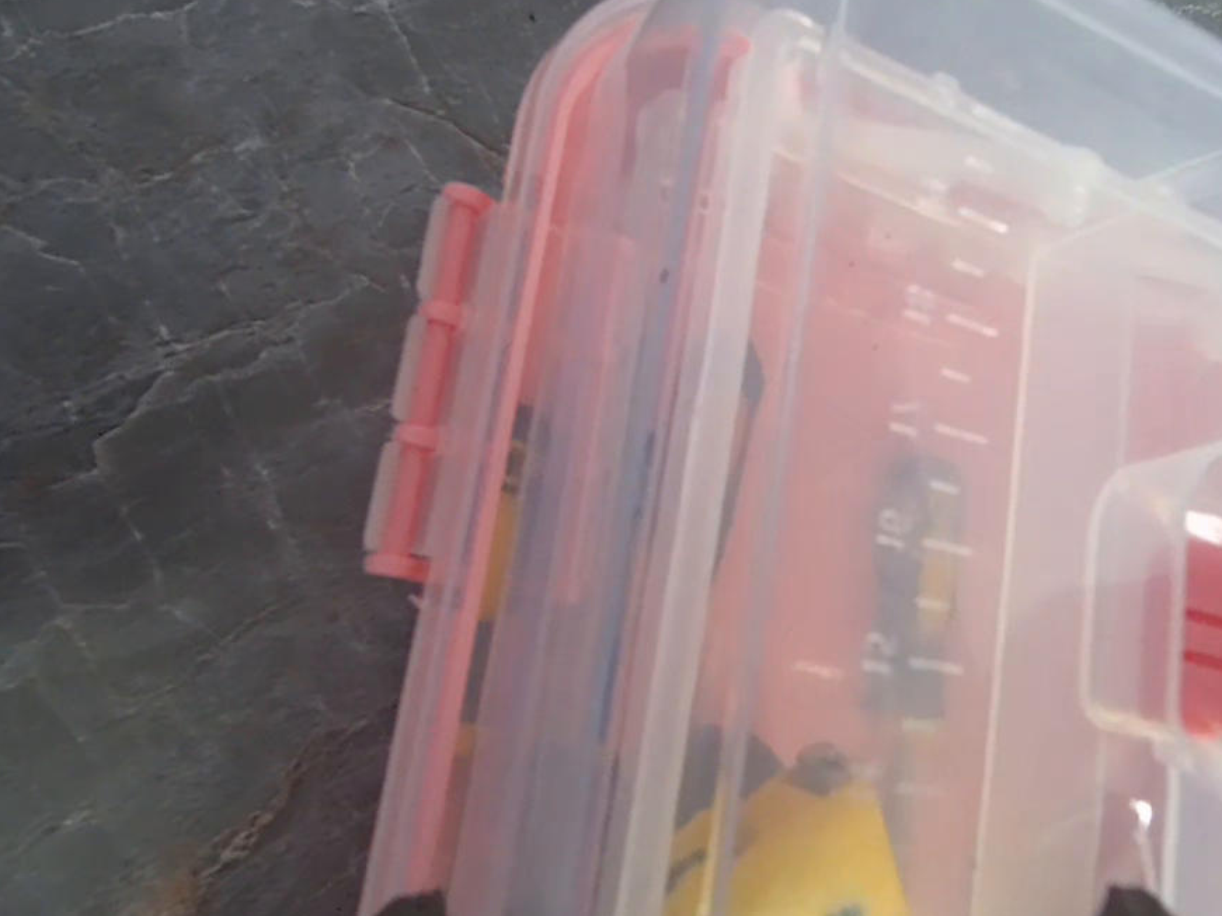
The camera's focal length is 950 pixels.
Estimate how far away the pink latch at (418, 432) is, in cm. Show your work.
Actual span ≈ 6.7 cm
Edges: (392, 577), (463, 184)
Span in pixels = √((463 − 392)² + (577 − 184)²) = 399 px
Distance = focal length × actual span ÷ span in pixels = 950 × 6.7 ÷ 399 = 16.0 cm
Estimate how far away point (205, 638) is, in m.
0.169
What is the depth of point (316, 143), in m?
0.186
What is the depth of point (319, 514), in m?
0.179
